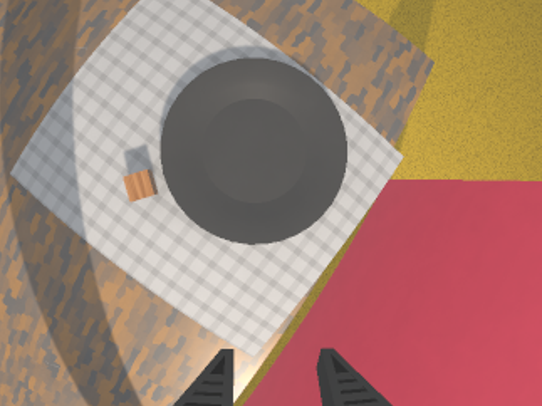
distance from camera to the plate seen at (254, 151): 16.0 inches
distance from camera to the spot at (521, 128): 52.7 inches
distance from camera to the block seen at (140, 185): 14.2 inches
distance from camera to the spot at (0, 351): 14.2 inches
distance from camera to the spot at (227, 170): 15.8 inches
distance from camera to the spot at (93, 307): 15.2 inches
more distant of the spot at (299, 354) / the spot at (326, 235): the spot at (299, 354)
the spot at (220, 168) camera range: 15.7 inches
